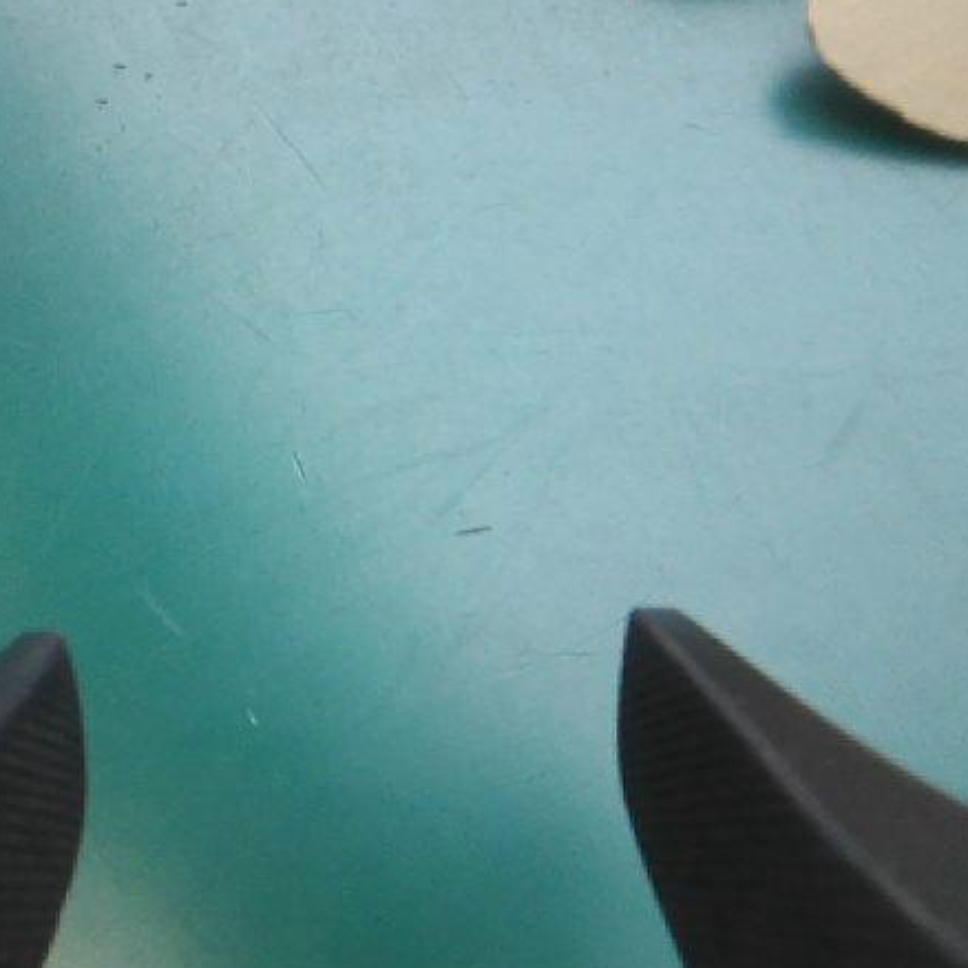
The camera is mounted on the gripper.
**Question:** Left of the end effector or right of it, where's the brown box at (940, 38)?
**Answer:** right

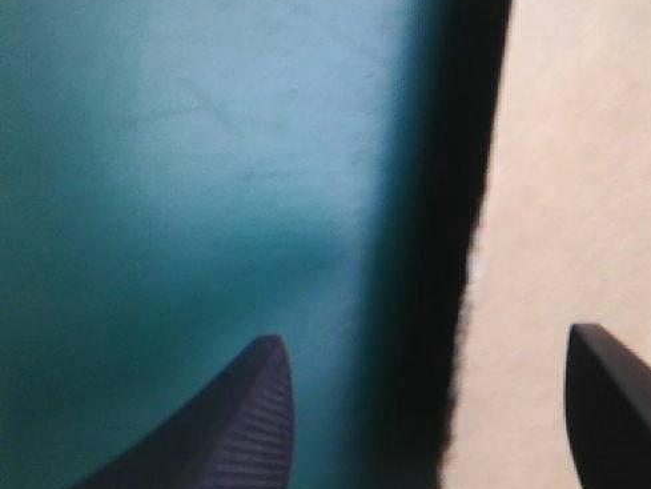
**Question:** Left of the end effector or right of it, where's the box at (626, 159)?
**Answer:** right

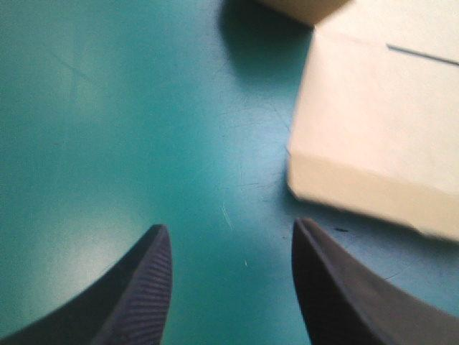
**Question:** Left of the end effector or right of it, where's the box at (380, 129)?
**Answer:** right

